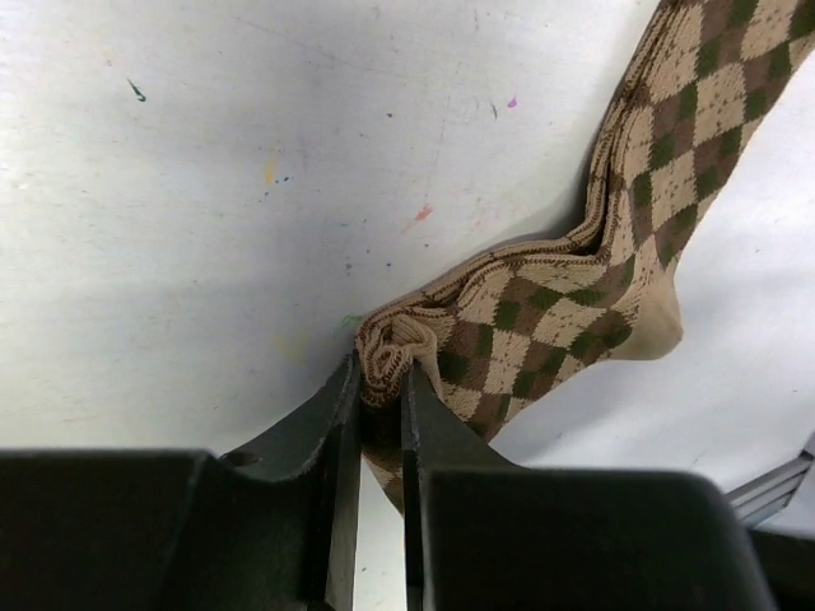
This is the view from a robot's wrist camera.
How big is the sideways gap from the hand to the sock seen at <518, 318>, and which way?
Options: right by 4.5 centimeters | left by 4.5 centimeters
right by 4.5 centimeters

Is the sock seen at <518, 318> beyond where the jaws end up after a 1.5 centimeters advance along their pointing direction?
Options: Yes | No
Yes

